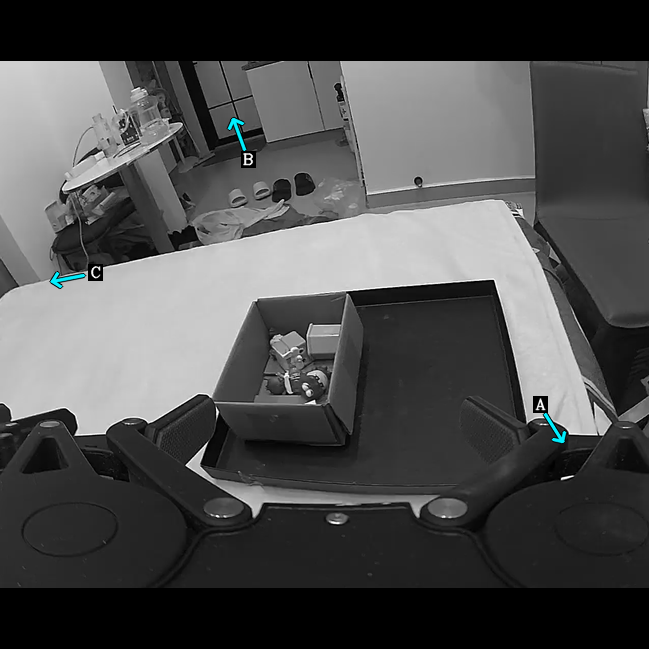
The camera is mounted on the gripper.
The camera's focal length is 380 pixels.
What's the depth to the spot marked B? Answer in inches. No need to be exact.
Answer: 120
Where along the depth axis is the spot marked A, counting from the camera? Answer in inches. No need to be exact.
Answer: 3
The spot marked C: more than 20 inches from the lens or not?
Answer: yep
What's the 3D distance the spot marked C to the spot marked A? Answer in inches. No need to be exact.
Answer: 59
